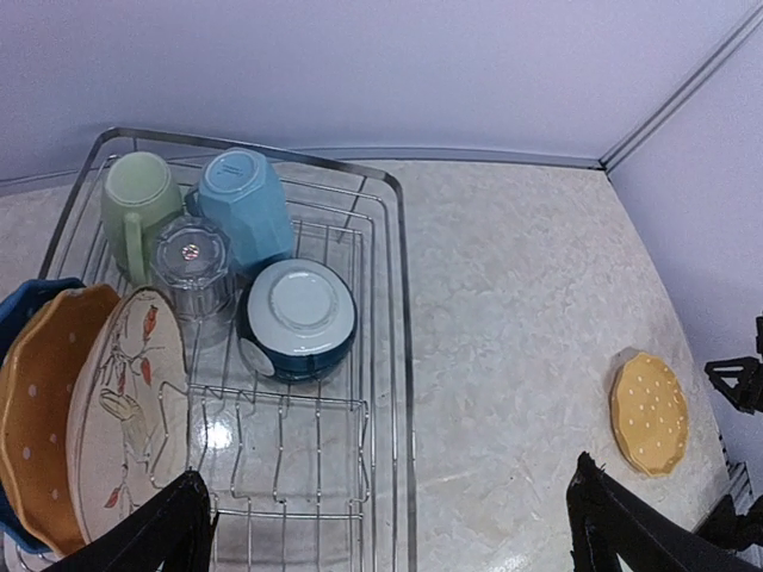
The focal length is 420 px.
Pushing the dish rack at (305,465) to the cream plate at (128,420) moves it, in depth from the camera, closer
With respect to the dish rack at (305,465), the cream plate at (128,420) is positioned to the left in the frame.
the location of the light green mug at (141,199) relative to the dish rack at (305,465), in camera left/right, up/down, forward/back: 0.12 metres left, 0.24 metres up and 0.08 metres back
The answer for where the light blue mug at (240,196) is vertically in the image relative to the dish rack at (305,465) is up.
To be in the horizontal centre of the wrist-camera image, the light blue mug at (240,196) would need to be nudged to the right.
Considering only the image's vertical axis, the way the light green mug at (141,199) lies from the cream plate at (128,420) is up.
